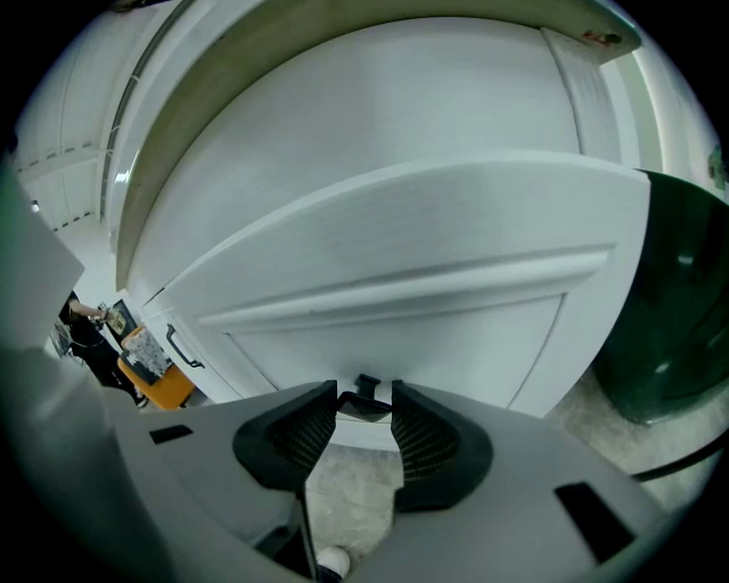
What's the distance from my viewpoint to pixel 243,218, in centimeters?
approximately 9.8 cm
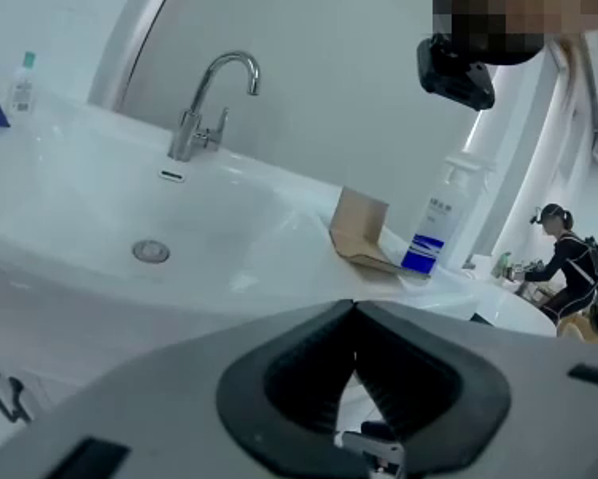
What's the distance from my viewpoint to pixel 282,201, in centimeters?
approximately 60.3 cm
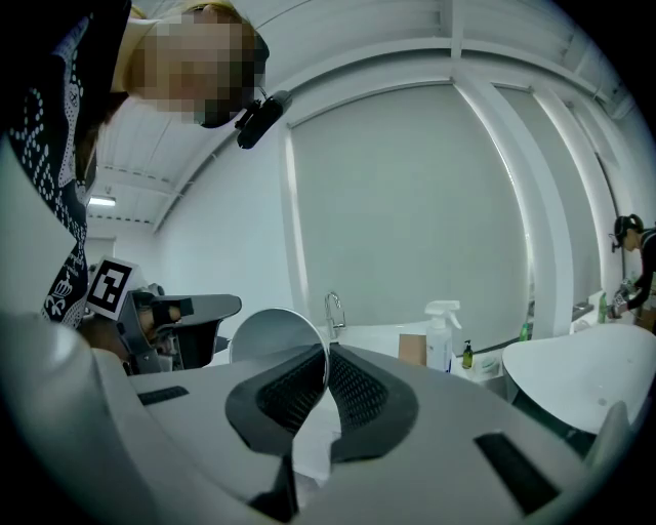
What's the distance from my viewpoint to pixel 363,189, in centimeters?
approximately 94.7 cm
